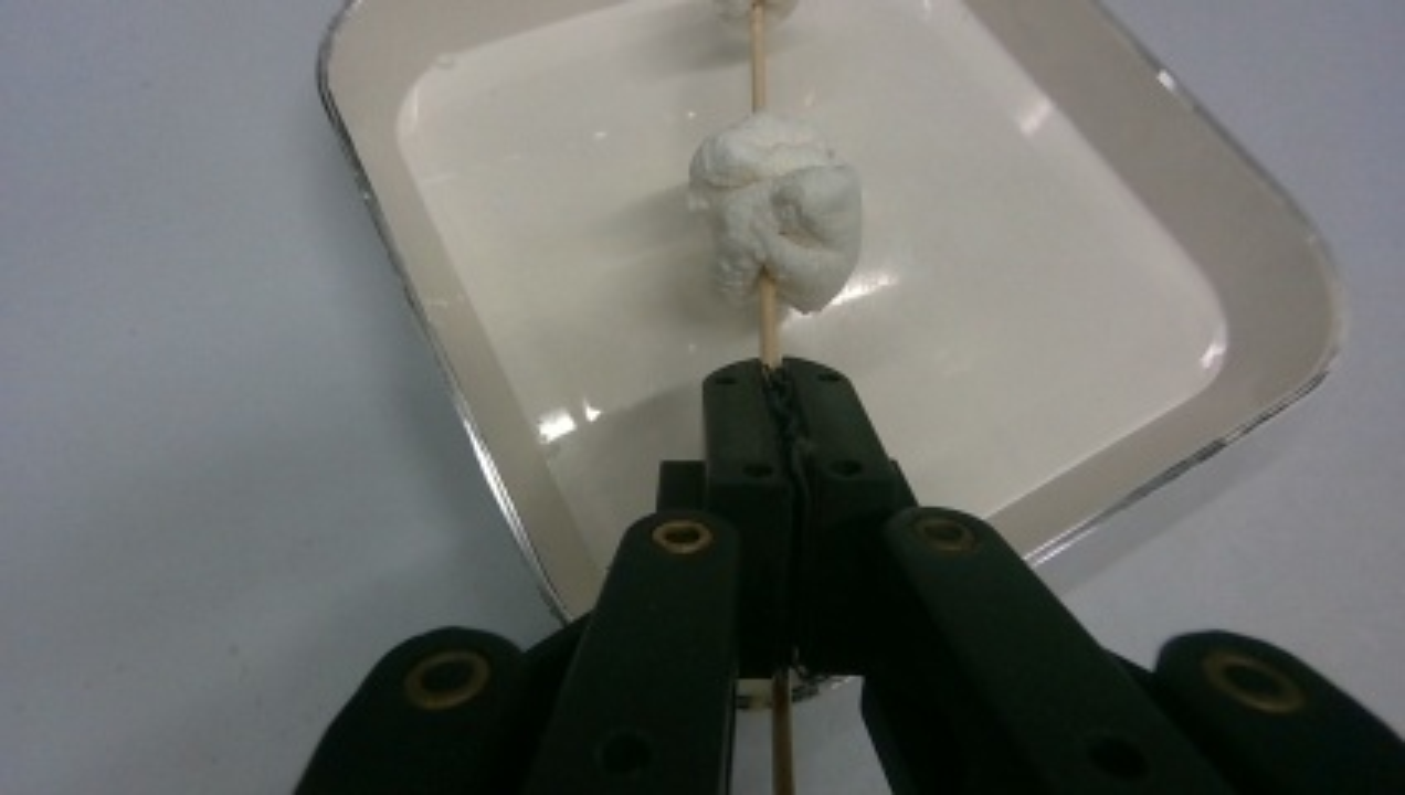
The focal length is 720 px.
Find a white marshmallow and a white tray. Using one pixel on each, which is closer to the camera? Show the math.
White marshmallow: at (777, 193), depth: about 9.6 cm
White tray: at (1081, 322), depth: about 14.0 cm
Depths: 9.6 < 14.0
Closer to the camera: white marshmallow
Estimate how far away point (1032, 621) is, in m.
0.058
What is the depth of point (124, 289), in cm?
12.9
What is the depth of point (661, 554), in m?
0.068
